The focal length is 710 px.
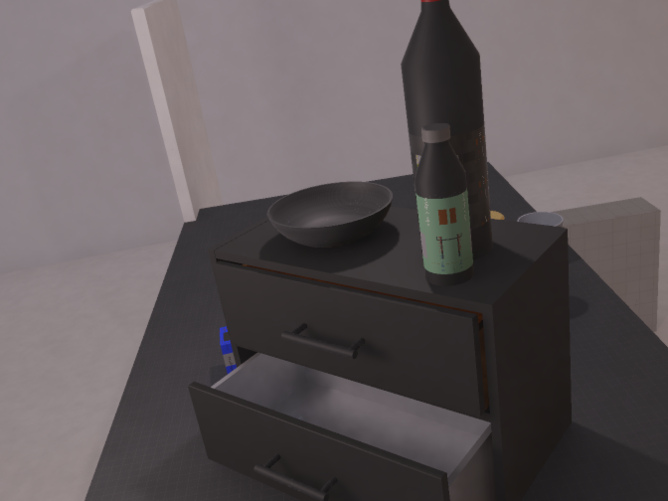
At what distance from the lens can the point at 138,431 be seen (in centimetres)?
114.6

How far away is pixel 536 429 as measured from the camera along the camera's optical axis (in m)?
0.893

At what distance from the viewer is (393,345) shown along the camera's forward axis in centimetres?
83.7

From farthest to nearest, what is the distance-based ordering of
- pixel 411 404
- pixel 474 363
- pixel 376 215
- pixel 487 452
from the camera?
1. pixel 411 404
2. pixel 376 215
3. pixel 487 452
4. pixel 474 363

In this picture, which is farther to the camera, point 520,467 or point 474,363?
point 520,467

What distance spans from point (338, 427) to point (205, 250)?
873 mm

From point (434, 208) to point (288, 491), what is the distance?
1.431ft

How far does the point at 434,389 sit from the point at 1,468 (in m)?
2.162

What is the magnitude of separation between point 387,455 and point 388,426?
0.248m

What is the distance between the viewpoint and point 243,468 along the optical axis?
98.5 cm

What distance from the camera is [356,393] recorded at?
1.111 m

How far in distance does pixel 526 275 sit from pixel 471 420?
0.278 meters

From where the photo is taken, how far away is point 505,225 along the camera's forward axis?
3.033ft

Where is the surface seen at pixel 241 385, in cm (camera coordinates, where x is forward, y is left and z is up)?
(105.4, 13.7, -19.8)

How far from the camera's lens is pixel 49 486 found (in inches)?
92.64

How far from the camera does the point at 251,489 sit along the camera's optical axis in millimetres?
981

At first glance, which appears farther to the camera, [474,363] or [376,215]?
[376,215]

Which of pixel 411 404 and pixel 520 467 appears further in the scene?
pixel 411 404

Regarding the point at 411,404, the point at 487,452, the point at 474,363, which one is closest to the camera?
the point at 474,363

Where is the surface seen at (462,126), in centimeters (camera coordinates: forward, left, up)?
(77.9, -14.2, 13.6)

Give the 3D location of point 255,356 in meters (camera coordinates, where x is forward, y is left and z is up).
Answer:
(1.074, 0.117, -0.159)

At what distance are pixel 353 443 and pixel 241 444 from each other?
0.693 feet

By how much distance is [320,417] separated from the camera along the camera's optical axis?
1.079 meters
